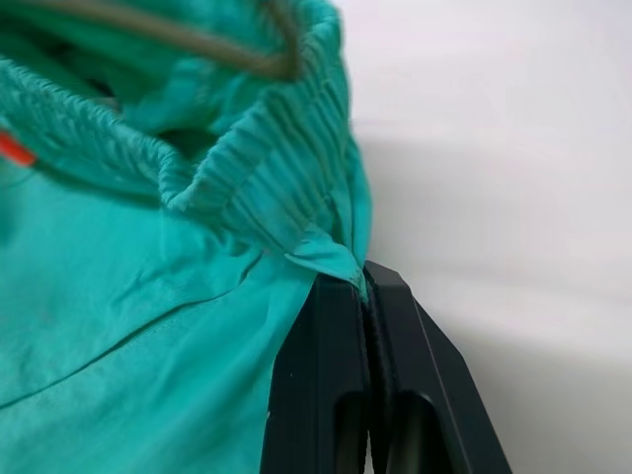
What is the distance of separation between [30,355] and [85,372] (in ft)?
0.07

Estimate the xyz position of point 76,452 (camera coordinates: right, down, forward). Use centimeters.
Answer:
(-5.8, 5.3, 9.6)

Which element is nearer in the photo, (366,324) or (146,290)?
(366,324)

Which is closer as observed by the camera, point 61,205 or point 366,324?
point 366,324

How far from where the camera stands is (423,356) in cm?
6.4

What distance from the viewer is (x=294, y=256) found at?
80 mm

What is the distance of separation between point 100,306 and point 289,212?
0.233 ft

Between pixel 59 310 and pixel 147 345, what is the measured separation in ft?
0.12

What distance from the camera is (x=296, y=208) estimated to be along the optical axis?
7.9 centimetres

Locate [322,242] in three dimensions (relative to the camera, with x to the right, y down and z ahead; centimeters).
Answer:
(0.2, 0.1, 8.0)

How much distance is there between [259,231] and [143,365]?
51 mm

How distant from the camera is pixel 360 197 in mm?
97

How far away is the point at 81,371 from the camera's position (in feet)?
0.34

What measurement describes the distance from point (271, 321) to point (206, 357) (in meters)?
0.02

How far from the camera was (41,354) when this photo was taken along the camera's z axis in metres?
0.11

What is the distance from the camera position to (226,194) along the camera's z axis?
7.2 cm

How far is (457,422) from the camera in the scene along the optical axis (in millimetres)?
57

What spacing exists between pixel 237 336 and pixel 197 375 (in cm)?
1.3

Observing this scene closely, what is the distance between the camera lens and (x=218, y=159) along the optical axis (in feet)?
0.22

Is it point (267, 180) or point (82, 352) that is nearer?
point (267, 180)

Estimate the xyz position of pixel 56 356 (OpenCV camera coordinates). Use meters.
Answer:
(-0.072, 0.034, 0.109)
